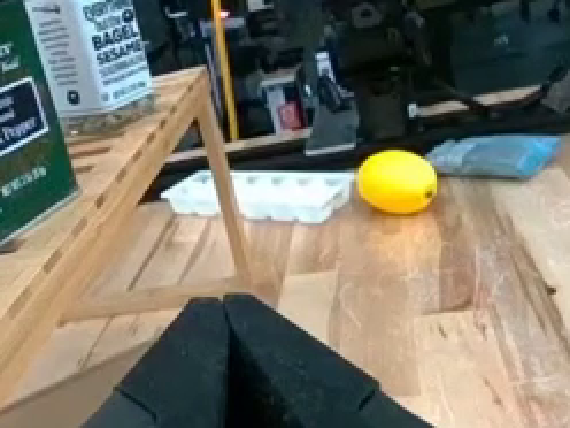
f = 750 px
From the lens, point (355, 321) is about 0.494 metres away.
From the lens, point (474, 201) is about 0.637 metres away.
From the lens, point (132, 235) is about 0.726 metres away.
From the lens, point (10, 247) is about 0.239 metres away.
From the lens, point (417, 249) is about 0.575 metres away.
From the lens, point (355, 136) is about 0.771 metres away.
